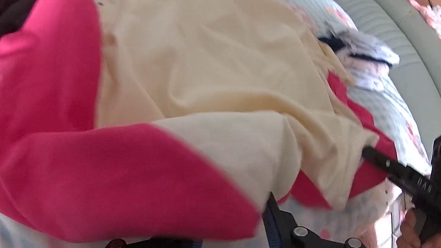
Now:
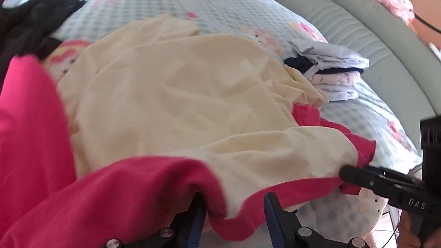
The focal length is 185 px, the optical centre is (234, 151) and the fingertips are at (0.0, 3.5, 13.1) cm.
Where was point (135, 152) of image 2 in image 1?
[168, 77]
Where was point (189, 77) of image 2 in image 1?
[229, 25]
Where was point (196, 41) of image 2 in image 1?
out of view
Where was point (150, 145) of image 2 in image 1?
[186, 75]
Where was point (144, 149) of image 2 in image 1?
[178, 76]
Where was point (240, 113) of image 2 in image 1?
[277, 67]
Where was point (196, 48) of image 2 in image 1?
[238, 2]
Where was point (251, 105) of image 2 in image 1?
[289, 63]
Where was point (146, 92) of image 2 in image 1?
[186, 29]
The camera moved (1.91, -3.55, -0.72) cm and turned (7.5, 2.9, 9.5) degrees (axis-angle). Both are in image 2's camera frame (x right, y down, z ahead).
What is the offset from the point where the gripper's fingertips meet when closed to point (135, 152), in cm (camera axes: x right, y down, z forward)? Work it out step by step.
Match in image 1: (168, 77)
Lens distortion: too large to triangulate
Depth ≈ 14.0 cm
Right of the camera ≈ -8.3 cm
Down from the camera ≈ 0.0 cm
From the fingertips = (right, down, depth) - fingertips = (-8.3, 0.0, 14.0) - (0.0, 3.5, 13.1) = (-8.3, -3.5, 0.9) cm
Would the fingertips close on that exact spot? no
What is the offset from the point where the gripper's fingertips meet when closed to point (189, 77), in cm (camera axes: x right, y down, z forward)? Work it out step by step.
Match in image 1: (229, 25)
Lens distortion: too large to triangulate
Depth ≈ 23.0 cm
Right of the camera ≈ -6.1 cm
Down from the camera ≈ -10.1 cm
From the fingertips = (right, down, depth) - fingertips = (-6.1, -10.1, 23.0) - (0.0, 3.5, 13.1) = (-6.1, -13.6, 9.9) cm
Would the fingertips close on that exact spot? no
